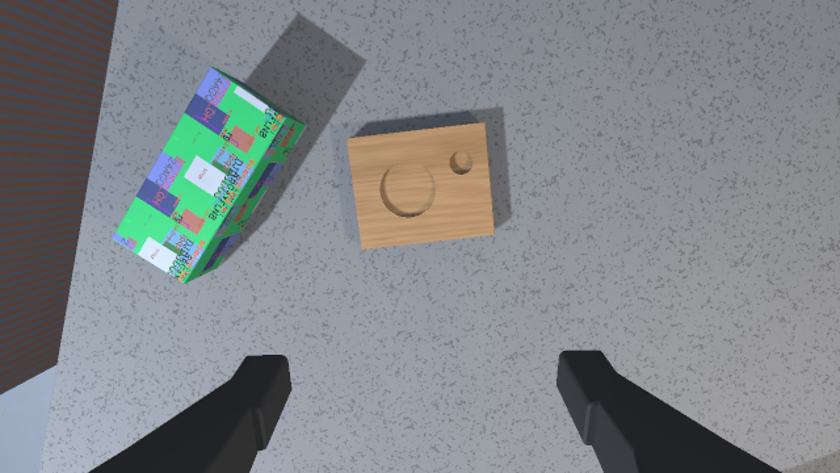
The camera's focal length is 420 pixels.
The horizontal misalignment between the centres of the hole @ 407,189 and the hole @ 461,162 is 4.7 cm.
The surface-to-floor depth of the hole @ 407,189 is 0.4 cm.
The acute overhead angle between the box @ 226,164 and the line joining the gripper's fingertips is 55°.
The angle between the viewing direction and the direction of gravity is 9°.
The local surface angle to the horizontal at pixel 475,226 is 0°.
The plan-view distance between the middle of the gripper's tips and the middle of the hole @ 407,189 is 3.3 cm.
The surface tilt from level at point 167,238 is 0°.
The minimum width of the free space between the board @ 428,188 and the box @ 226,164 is 3.6 cm.
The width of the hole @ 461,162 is 1.8 cm.
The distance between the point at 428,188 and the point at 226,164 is 14.9 cm.
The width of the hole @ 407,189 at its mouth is 4.5 cm.
